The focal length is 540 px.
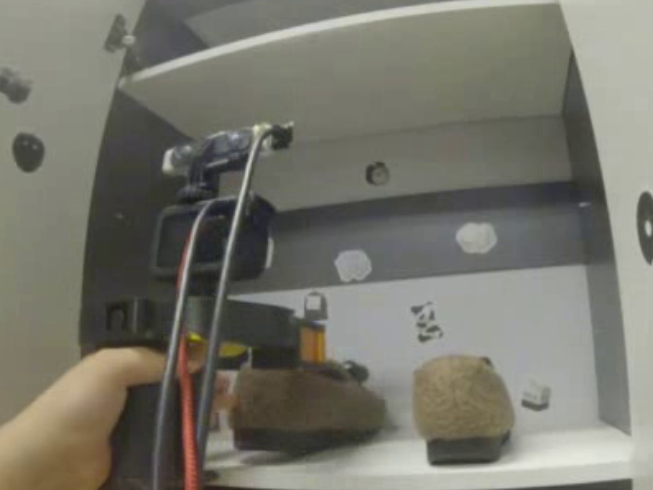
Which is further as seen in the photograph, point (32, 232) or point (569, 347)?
point (569, 347)

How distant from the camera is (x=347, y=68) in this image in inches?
22.41

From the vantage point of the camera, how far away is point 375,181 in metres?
0.706

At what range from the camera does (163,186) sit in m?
0.651

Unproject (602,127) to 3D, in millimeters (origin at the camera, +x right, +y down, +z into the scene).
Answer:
(184, -99, 320)

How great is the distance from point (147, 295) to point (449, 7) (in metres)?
0.473

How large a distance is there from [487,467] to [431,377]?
0.085 meters

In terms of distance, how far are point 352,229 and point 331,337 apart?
16.3 cm

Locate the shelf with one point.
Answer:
[520, 457]

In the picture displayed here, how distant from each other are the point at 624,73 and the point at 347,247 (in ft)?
1.567

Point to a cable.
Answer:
[191,439]

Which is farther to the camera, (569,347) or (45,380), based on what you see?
(569,347)

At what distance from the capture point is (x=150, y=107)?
2.067ft

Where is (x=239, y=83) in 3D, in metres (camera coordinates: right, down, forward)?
(-0.110, -0.218, 0.596)

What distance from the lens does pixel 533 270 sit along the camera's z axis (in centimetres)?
60.1

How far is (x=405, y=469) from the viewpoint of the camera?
347 millimetres

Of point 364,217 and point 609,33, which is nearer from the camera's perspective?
point 609,33

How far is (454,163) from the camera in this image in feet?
2.214

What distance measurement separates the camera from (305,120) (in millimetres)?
696
